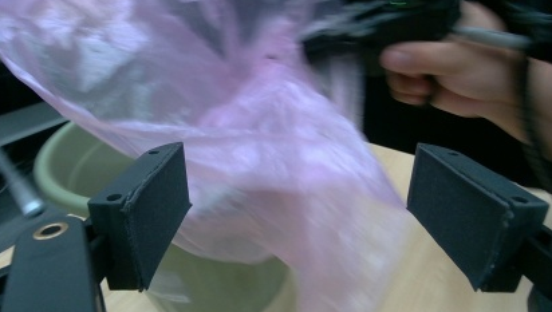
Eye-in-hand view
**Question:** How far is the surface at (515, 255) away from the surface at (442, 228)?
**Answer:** 0.8 inches

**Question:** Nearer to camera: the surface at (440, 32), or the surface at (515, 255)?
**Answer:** The surface at (515, 255)

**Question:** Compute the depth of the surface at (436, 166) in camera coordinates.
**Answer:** 3.5 inches

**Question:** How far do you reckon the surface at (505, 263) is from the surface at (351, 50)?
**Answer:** 7.6 inches

